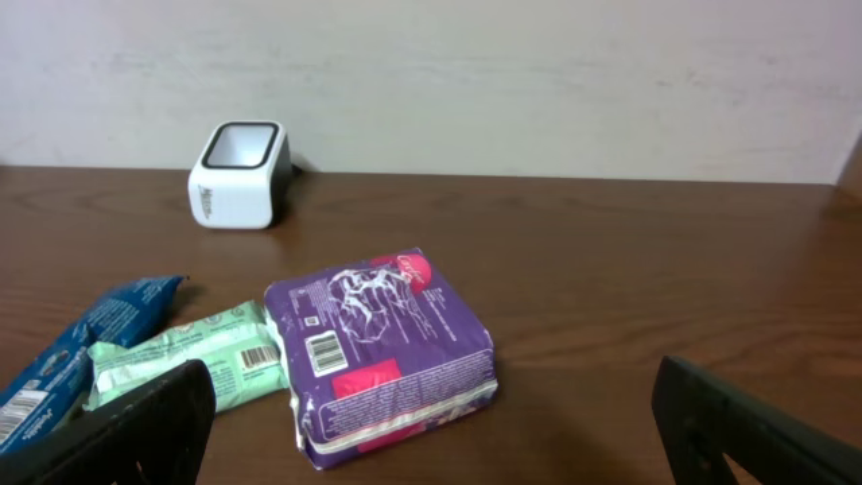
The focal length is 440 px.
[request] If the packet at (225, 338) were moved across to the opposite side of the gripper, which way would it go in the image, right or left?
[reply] right
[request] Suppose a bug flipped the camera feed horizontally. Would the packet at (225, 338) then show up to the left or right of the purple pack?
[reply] right
